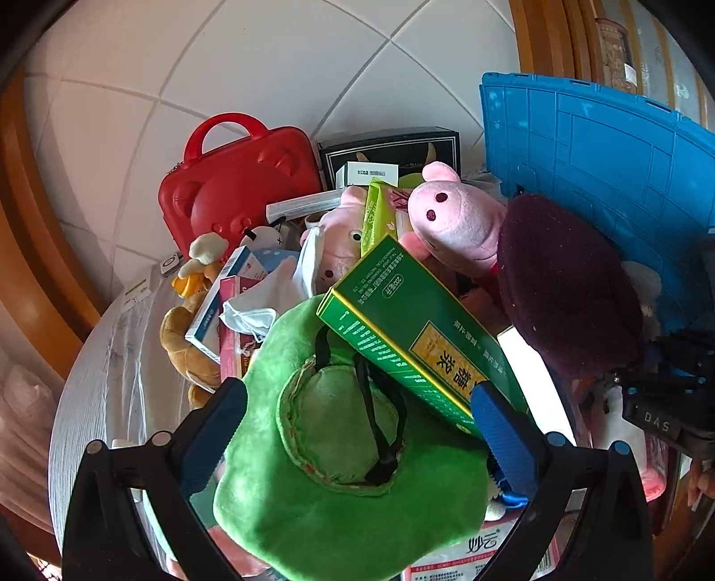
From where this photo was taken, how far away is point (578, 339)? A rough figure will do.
roughly 12 cm
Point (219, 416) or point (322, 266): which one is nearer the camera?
point (219, 416)
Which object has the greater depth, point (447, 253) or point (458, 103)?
point (458, 103)
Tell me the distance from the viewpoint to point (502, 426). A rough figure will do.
roughly 8 cm
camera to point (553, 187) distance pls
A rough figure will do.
roughly 29 cm
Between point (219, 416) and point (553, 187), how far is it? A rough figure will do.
roughly 43 cm
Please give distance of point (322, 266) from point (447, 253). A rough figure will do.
roughly 12 cm
